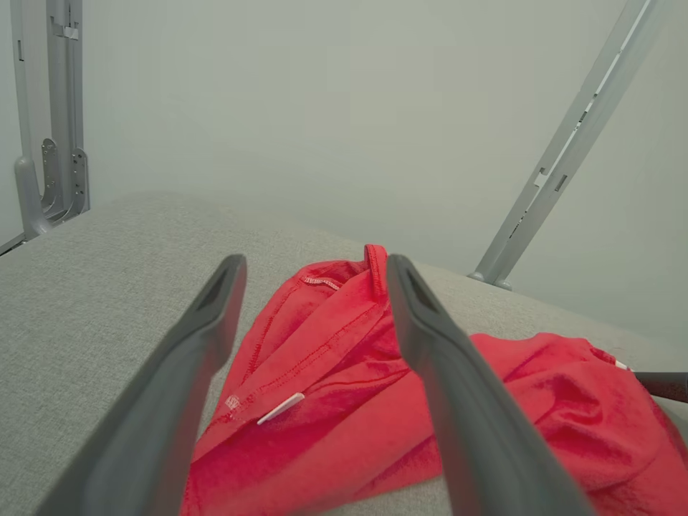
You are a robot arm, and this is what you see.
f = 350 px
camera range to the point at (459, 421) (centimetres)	7
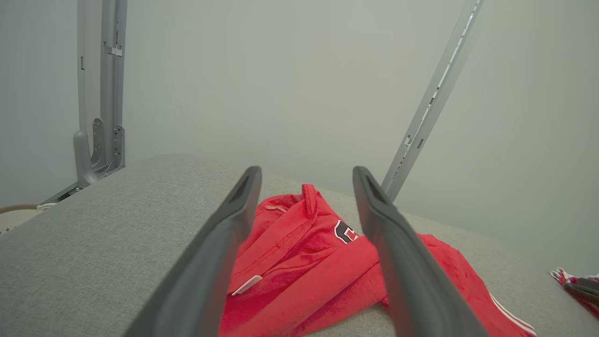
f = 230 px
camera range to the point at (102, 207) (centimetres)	30
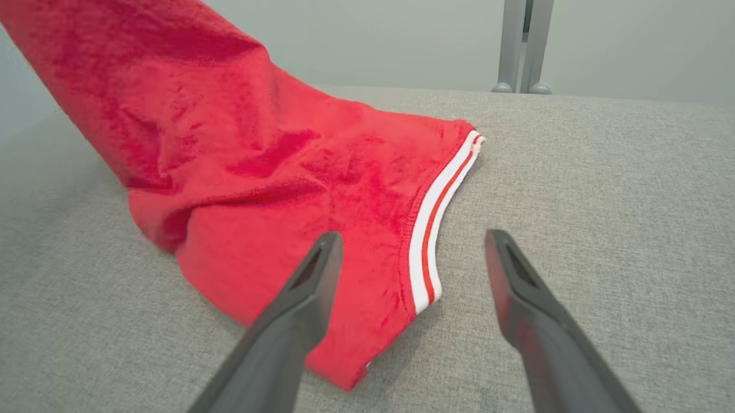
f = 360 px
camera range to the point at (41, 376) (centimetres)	21
